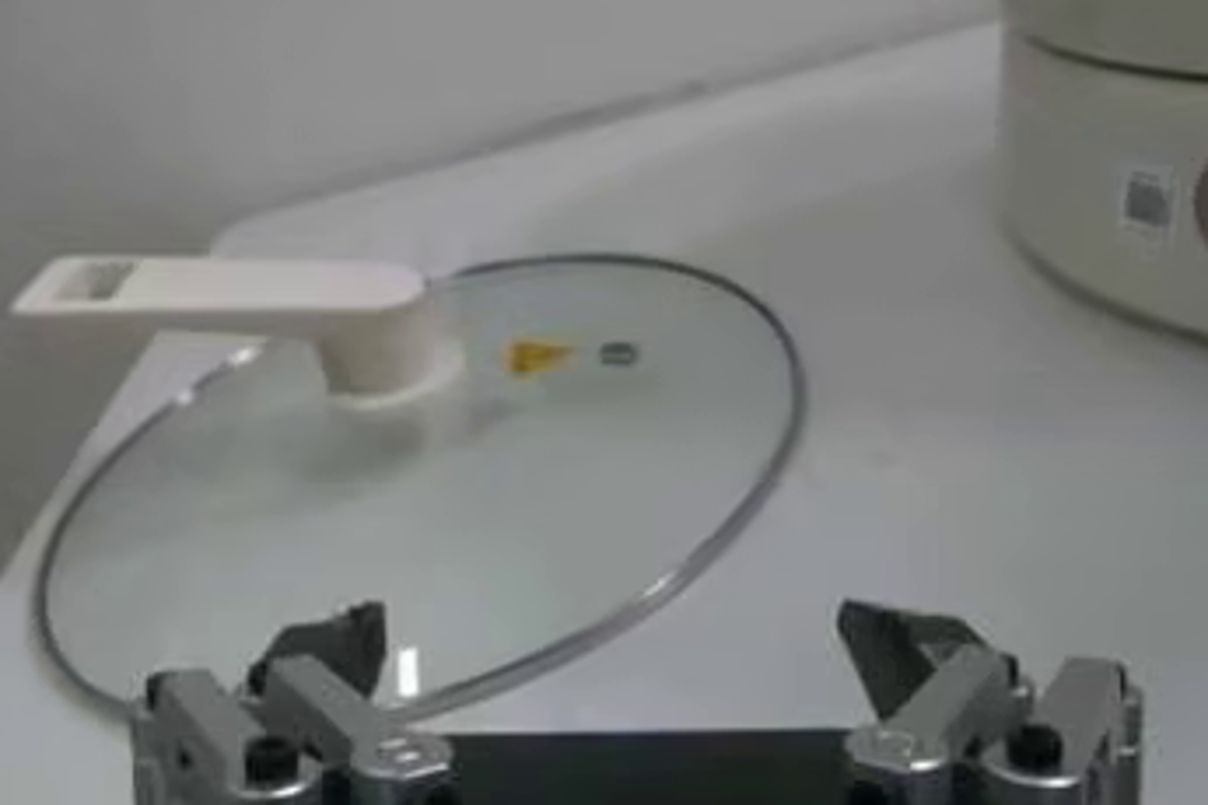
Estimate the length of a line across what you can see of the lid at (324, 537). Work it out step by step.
Real size: about 27.2 cm
Opposite edges: (44, 639), (801, 366)
Size in the image = sqrt((801 - 44)^2 + (639 - 366)^2) = 805 px
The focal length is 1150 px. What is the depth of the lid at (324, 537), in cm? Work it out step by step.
Depth = focal length * real size / size in the image = 1150 * 27.2 / 805 = 38.9 cm
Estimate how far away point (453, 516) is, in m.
0.381
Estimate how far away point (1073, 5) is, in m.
0.330
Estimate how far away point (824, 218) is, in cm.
51.2
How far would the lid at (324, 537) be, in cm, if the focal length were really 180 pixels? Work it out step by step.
Depth = focal length * real size / size in the image = 180 * 27.2 / 805 = 6.1 cm
